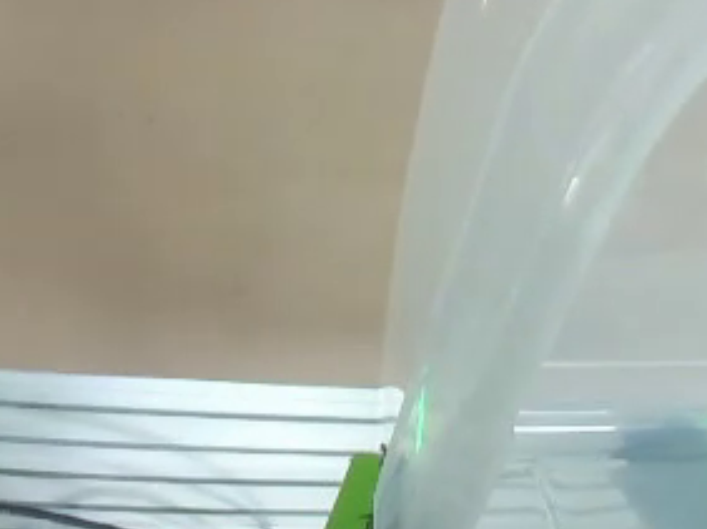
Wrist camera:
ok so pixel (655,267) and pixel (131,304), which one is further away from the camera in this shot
pixel (131,304)
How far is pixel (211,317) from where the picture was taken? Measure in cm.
35.6 cm
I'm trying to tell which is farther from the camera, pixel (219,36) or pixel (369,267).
pixel (369,267)
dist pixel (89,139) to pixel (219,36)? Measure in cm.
5.9 cm
